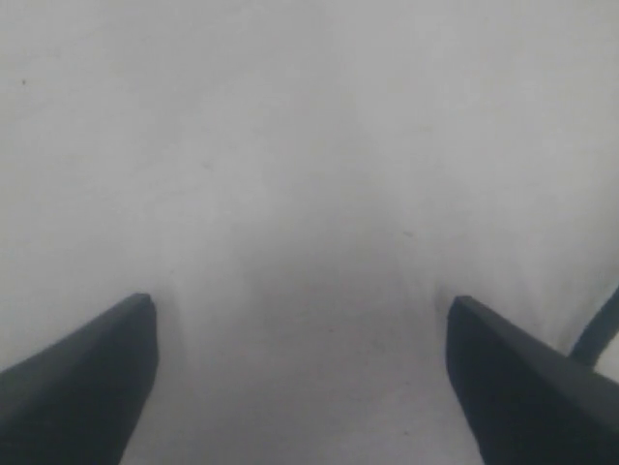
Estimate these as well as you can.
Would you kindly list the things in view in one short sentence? There are two dark gripper fingers, a pale grey surface with a few small specks, and a dark curved strip at the right edge.
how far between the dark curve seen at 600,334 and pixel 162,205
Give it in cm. About 13.0 cm.
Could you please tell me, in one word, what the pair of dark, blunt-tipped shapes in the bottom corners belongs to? Gripper
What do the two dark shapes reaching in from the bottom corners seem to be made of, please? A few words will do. Dark plastic or rubber, it seems
